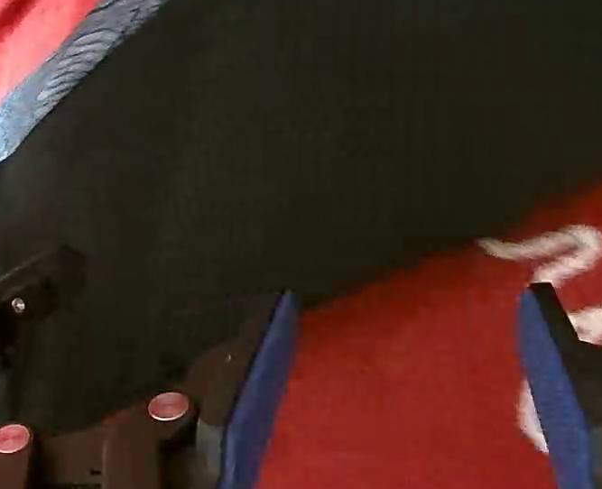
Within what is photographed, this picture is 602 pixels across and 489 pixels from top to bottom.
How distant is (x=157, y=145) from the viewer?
21.5 cm

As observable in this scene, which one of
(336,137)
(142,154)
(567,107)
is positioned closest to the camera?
(567,107)

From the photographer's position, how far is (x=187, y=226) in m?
0.20

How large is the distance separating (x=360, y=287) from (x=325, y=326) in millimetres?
16

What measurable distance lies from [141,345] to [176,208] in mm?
60

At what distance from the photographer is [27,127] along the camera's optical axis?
0.29m

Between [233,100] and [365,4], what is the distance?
0.193 ft

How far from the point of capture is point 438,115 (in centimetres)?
14.2

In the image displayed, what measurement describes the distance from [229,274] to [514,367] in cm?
9.9

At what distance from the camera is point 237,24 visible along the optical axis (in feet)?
0.62

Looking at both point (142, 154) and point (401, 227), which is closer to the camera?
point (401, 227)

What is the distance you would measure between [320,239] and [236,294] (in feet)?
0.13

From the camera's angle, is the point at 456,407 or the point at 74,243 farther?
the point at 74,243

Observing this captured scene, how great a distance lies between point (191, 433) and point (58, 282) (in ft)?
0.53

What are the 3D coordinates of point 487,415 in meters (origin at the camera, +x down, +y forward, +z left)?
(0.044, 0.131, -0.045)

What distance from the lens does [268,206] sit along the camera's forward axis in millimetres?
179

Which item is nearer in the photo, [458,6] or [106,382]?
[458,6]

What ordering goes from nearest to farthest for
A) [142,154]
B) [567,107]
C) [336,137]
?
[567,107], [336,137], [142,154]

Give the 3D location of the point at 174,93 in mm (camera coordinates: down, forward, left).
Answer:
(-57, 209, 51)

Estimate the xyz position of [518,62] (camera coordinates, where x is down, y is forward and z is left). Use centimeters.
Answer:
(-4.6, 12.8, -5.5)

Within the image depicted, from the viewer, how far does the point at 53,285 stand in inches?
8.50

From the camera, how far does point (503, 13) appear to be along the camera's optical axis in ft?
0.43

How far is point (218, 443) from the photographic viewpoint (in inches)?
3.02
